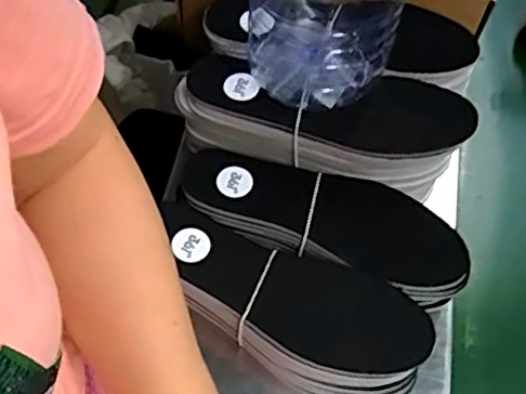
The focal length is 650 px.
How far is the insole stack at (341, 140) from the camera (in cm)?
49.5
